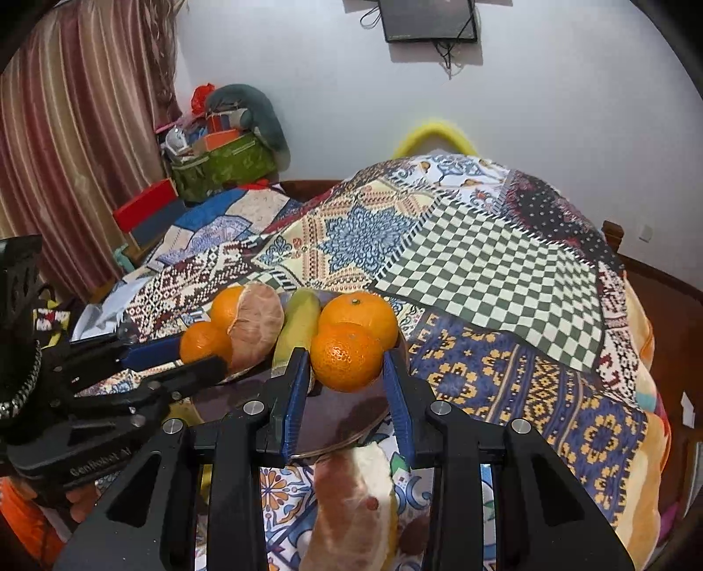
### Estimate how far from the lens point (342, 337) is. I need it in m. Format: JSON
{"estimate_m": 0.115}

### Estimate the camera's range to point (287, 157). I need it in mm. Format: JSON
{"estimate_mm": 1538}

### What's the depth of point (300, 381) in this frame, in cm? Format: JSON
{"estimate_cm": 9.7}

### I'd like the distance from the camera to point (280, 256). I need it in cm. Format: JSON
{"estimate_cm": 37.0}

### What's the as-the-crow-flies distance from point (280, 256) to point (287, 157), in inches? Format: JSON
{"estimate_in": 56.6}

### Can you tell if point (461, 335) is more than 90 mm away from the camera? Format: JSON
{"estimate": true}

